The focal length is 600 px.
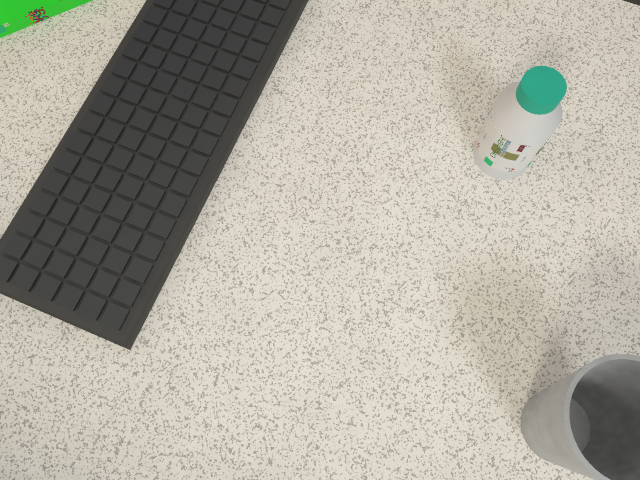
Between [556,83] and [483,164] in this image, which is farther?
[483,164]

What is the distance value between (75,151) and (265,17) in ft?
0.64

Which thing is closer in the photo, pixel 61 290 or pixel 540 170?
pixel 61 290

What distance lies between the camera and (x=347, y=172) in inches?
19.51

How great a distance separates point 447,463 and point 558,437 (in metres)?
0.10

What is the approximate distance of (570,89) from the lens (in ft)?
1.70

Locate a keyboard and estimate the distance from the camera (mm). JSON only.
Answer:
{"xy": [141, 162], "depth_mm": 481}

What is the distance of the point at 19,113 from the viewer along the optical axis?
0.52m

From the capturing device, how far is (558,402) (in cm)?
34.2

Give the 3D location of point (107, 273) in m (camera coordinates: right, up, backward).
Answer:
(-0.159, -0.025, -0.452)

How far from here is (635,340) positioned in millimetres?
451

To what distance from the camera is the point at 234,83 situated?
0.50 m

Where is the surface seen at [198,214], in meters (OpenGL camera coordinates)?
(-0.097, 0.020, -0.480)

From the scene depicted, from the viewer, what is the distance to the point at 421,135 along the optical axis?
506 mm

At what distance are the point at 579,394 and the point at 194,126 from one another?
35.4 cm

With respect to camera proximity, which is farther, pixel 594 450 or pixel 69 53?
pixel 69 53

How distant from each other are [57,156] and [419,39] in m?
0.32

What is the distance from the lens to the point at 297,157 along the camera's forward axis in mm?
500
